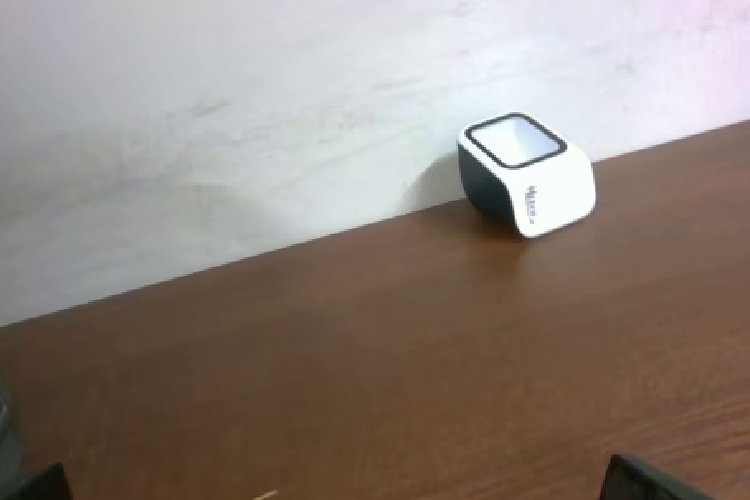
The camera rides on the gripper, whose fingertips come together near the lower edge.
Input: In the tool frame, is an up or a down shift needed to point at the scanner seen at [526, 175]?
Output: down
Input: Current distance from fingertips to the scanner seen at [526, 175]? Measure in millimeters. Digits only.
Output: 445
